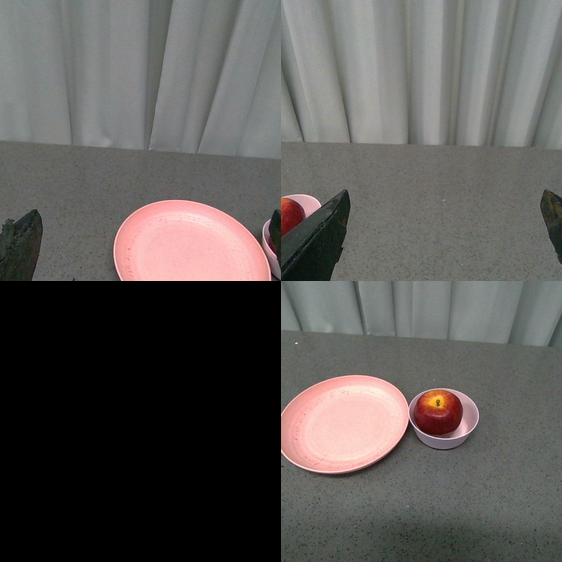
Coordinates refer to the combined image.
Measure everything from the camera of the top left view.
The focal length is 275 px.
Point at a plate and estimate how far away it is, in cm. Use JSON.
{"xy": [191, 262], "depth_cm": 41.6}
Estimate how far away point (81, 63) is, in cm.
60.2
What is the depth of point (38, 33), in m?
0.565
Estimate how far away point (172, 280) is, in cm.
38.8
